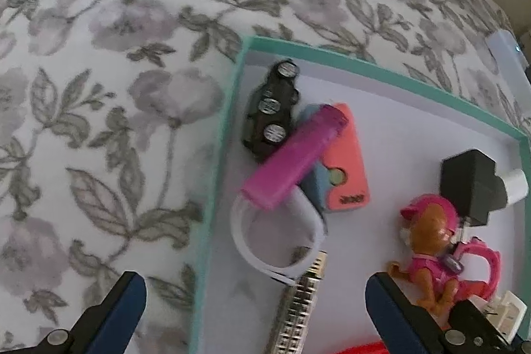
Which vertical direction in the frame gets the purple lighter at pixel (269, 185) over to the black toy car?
up
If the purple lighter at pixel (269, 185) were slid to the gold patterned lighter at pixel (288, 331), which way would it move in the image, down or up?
down
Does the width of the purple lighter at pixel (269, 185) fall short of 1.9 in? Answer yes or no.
yes
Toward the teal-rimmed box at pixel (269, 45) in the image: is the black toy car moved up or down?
up
